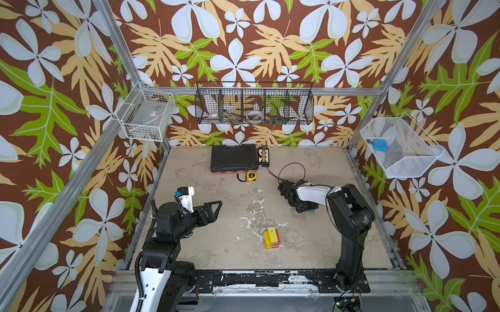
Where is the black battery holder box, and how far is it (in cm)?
(263, 154), 116.8 cm
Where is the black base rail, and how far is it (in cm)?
(223, 281), 76.1 cm
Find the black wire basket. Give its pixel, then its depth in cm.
(282, 103), 98.2 cm
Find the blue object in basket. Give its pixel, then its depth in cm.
(379, 145), 87.0 cm
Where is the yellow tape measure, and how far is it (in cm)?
(251, 175), 105.7 cm
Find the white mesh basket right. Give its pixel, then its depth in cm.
(394, 143), 88.3 cm
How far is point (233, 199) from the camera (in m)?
0.99
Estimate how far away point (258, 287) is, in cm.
75.0
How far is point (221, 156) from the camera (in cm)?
111.8
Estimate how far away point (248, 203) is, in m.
0.98
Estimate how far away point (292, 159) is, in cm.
117.0
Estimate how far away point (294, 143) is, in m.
1.25
